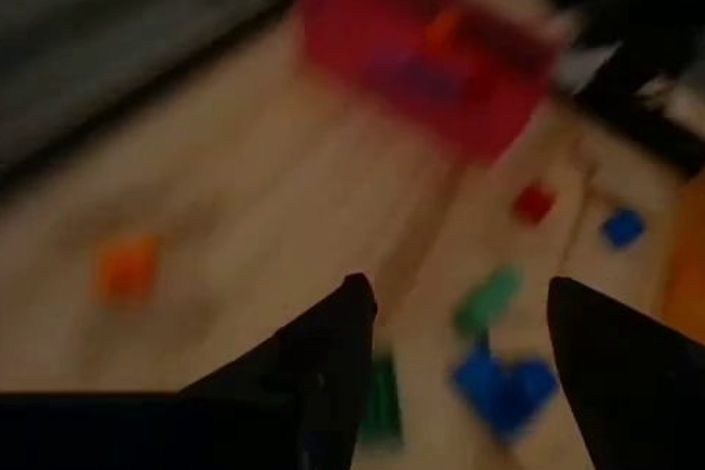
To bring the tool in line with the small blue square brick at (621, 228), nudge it right.
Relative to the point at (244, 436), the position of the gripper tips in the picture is higher.
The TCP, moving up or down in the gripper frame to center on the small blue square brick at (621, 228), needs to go 11.6 cm down.
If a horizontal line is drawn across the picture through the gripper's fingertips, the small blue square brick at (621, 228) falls above it.
